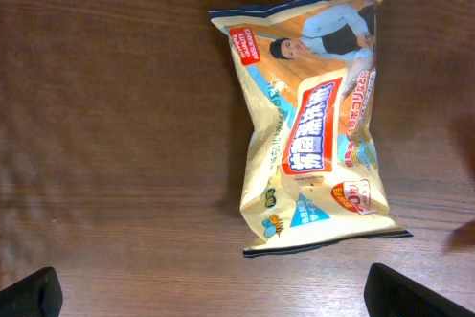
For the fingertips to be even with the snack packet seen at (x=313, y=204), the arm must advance 14 centimeters.
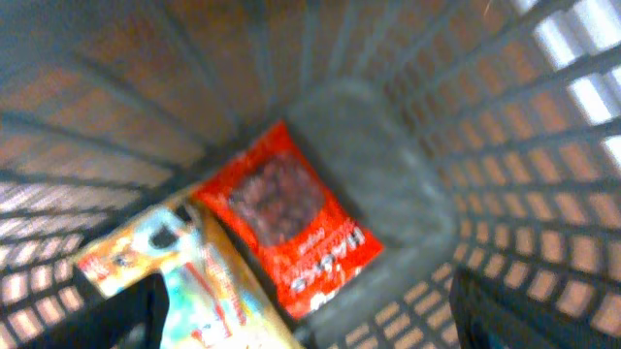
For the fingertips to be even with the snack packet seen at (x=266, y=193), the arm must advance 19 centimeters.
